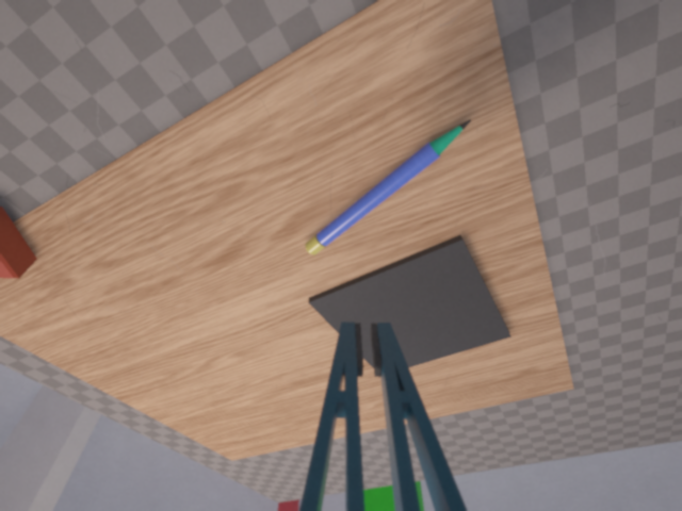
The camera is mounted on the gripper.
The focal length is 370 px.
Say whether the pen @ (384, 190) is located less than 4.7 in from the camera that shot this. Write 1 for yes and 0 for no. 0
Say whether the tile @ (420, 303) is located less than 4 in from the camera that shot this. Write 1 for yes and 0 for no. 0
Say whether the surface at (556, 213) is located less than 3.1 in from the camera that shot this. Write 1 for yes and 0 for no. 0
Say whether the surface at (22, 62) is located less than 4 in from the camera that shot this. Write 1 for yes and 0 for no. 0
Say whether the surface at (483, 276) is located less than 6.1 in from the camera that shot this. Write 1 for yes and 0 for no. 0
